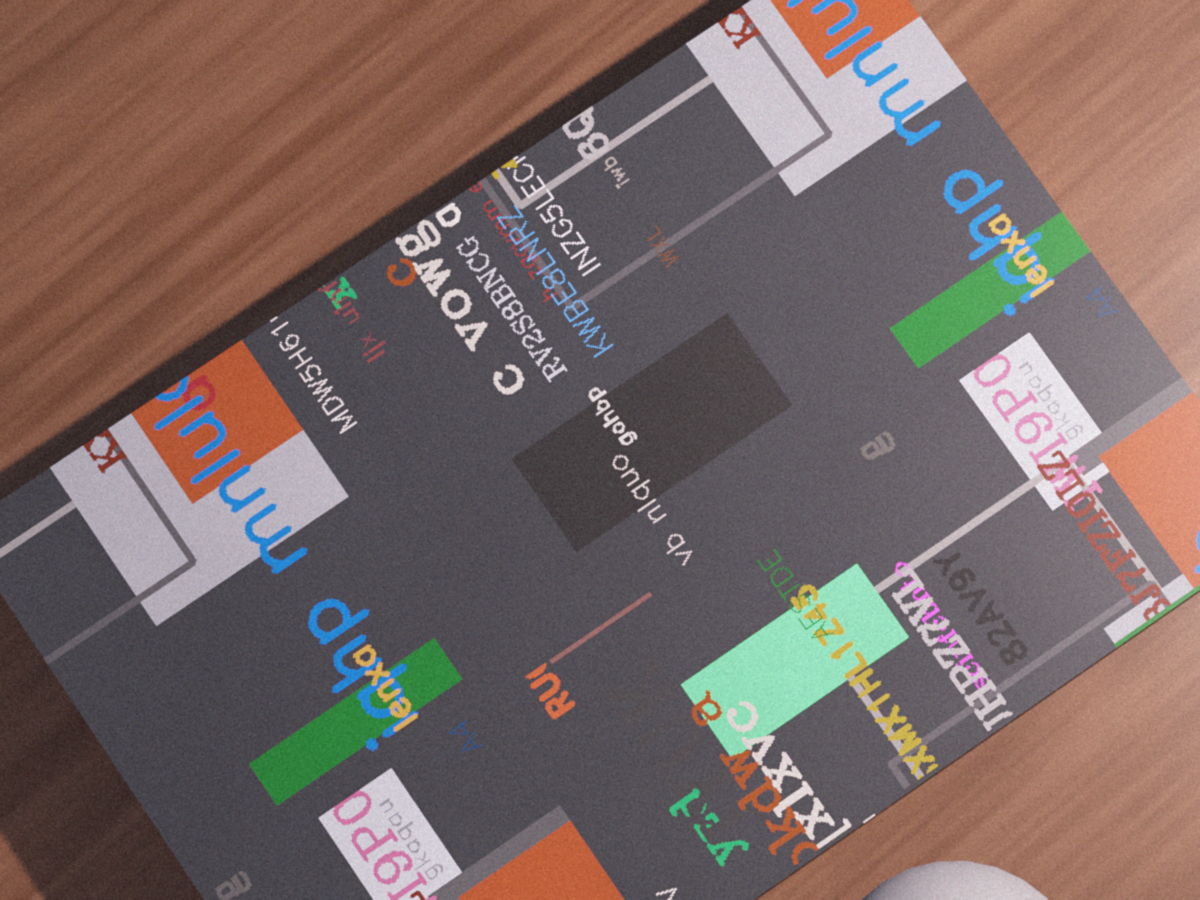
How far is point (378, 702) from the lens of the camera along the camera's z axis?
800 mm

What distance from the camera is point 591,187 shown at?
2.687ft

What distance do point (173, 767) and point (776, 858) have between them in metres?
0.13

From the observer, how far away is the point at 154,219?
84.7 cm

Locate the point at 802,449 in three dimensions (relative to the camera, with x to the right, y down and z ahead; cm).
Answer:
(4.5, 0.0, 80.9)

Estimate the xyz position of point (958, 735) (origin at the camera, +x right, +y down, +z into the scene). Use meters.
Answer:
(0.078, 0.062, 0.798)

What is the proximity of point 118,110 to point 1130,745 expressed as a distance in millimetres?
275

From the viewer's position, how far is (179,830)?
79.5cm

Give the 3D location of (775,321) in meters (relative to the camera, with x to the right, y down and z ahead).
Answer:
(0.039, -0.029, 0.814)

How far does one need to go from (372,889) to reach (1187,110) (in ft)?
0.86

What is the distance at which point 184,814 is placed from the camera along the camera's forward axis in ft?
2.61

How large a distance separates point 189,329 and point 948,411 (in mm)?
176

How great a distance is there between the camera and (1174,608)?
0.82 meters

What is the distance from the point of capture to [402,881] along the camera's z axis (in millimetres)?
793

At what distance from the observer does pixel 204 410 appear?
810 millimetres

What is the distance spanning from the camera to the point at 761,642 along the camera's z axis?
0.80 metres

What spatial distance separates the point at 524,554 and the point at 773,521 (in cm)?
5.5

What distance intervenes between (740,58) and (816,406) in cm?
8.1
